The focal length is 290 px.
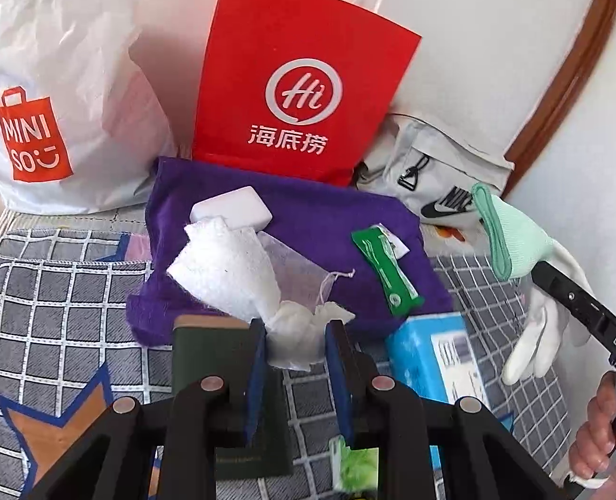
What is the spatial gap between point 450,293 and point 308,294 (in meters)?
0.240

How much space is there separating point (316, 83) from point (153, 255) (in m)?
0.251

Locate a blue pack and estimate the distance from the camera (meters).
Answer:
(434, 351), 0.257 meters

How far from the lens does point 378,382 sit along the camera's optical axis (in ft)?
0.248

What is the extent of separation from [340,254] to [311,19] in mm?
279

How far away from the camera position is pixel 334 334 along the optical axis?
104mm

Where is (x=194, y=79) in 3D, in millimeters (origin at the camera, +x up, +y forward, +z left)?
(239, 333, 155)

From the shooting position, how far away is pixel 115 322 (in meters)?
0.219

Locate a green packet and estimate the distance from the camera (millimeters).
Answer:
(388, 270), 373 millimeters

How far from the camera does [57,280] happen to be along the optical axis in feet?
0.703

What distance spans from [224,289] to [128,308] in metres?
0.133

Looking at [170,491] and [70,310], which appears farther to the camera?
[70,310]

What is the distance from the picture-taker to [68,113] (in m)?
0.154

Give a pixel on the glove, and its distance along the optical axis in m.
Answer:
(513, 233), 0.166 m

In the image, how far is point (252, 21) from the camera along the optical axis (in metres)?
0.215

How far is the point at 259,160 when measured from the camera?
0.356 metres

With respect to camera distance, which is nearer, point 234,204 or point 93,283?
point 93,283

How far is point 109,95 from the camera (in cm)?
16.9

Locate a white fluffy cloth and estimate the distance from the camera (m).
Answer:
(224,270), 0.114 m

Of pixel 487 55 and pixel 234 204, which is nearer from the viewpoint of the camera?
pixel 234 204

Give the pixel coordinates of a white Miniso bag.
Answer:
[62, 91]

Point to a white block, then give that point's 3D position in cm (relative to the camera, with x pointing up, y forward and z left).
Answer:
(232, 206), at (4.7, 30.7, 8.2)

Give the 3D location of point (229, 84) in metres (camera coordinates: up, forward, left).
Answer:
(0.177, 0.266, 0.081)
